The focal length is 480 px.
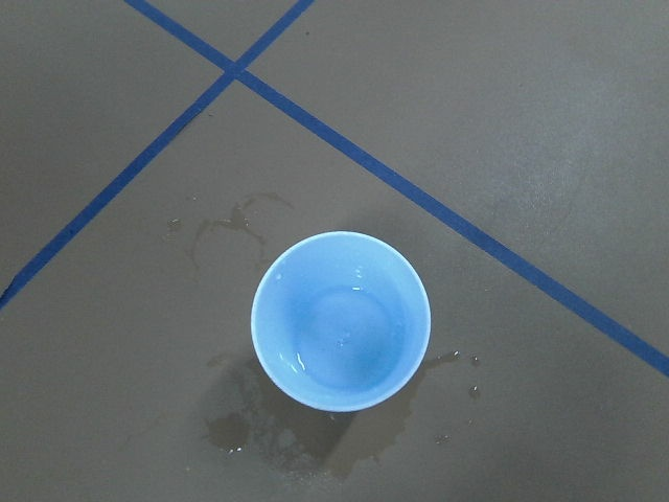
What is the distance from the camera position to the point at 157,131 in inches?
13.11

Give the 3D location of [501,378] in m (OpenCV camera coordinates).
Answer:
(0.095, 0.074, 0.275)

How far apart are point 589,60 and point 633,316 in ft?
0.59

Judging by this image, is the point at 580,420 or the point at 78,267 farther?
the point at 78,267

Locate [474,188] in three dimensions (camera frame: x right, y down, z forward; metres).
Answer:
(0.090, -0.039, 0.310)

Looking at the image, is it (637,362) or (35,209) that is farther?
(35,209)

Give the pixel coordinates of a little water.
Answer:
[345, 339]

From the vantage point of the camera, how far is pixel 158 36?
1.173 feet

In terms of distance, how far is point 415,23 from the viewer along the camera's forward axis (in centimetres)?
35.1

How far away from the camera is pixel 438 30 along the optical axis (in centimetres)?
34.8

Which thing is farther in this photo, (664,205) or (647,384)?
(664,205)

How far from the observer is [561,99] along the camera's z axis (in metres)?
0.33

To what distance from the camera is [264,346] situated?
214 millimetres

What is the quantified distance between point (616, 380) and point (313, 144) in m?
0.23

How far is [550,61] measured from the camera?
337 millimetres

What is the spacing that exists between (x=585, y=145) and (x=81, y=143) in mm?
341

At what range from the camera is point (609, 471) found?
258 mm

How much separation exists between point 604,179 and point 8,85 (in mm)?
419
